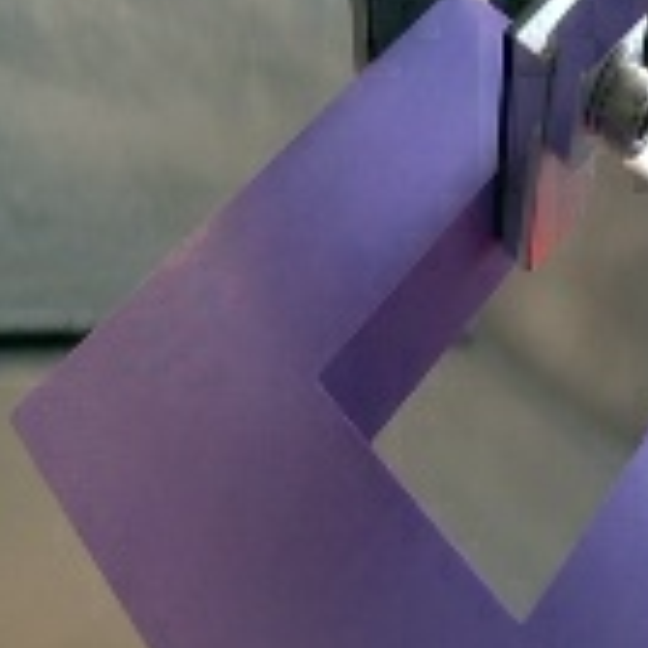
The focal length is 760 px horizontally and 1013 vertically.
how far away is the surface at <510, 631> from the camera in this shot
The surface at <510, 631> is at a depth of 0.136 meters.
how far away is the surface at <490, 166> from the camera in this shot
The surface at <490, 166> is at a depth of 0.181 meters.
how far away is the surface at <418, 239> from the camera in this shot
The surface at <418, 239> is at a depth of 0.174 meters.
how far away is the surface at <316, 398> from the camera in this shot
The surface at <316, 398> is at a depth of 0.161 meters.
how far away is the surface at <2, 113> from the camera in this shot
The surface at <2, 113> is at a depth of 0.302 meters.
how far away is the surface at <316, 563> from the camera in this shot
The surface at <316, 563> is at a depth of 0.147 meters.
